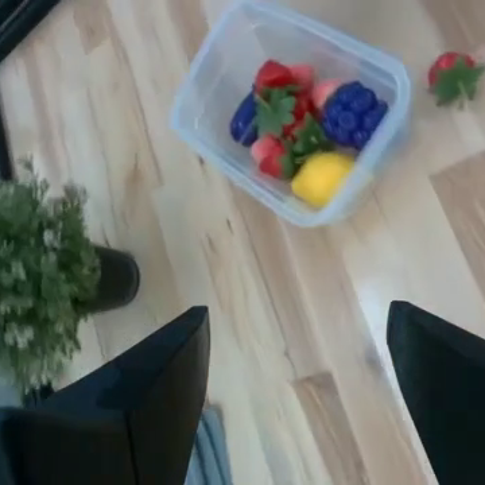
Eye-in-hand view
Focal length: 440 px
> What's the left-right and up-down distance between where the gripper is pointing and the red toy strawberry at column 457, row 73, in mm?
130 millimetres to the right and 66 millimetres up.
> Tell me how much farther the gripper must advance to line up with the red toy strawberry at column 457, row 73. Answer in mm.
232 millimetres.
